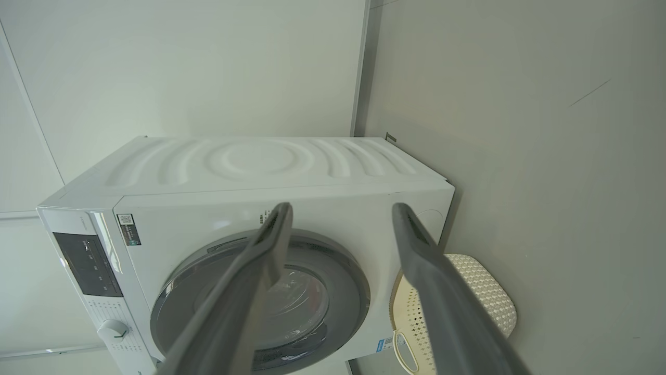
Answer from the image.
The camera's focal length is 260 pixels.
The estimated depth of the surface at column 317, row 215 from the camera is 514 mm.
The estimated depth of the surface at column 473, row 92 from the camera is 560 mm.
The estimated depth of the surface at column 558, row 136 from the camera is 400 mm.
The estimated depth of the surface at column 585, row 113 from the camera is 362 mm.
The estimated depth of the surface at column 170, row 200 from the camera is 444 mm.
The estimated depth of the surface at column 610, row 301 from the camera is 336 mm.
